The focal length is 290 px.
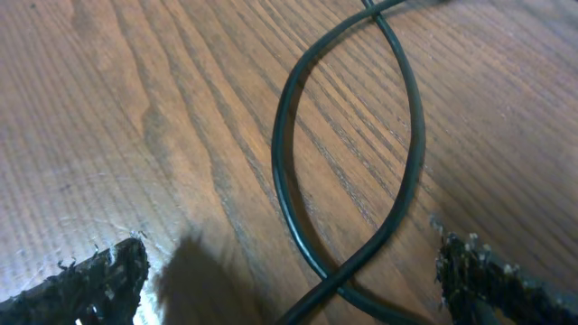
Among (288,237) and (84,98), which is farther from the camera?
(84,98)

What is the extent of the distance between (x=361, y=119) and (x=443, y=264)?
0.07 metres

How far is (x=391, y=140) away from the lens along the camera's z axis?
5.17 inches

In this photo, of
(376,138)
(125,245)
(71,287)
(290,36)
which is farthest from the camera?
(290,36)

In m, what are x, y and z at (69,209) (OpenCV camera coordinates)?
(-0.088, 0.020, 0.118)

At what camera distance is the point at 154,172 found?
0.409 feet

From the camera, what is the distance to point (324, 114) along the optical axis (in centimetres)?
13.7

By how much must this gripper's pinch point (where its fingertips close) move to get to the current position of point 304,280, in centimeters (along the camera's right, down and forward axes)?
(0.7, 0.9, 1.4)

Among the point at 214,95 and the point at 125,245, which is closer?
the point at 125,245

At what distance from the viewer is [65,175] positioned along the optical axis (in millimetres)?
124

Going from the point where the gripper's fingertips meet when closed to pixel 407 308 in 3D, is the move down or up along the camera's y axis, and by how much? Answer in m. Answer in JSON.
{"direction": "down", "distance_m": 0.018}

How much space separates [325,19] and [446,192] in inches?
4.30

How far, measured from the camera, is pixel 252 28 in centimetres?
15.8

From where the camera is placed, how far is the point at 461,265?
79mm

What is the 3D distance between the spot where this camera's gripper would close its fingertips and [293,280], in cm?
1.7

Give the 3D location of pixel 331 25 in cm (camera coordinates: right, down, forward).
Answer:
(2.5, -7.4, 15.9)

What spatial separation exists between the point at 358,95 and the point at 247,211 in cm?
7.6

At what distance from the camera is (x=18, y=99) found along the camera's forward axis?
0.457 ft

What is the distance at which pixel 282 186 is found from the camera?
0.397 ft

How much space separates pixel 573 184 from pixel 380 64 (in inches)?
3.86

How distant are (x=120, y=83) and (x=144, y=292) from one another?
0.10 m

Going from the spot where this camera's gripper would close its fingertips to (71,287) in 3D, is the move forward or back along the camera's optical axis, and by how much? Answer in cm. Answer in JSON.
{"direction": "back", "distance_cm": 2.6}

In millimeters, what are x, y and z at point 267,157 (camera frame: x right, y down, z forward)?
(-8, -2, 128)

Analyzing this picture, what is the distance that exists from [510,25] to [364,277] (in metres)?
0.16

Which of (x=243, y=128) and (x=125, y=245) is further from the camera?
(x=243, y=128)

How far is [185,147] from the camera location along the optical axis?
5.10 inches

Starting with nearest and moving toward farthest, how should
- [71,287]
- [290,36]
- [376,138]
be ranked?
[71,287]
[376,138]
[290,36]
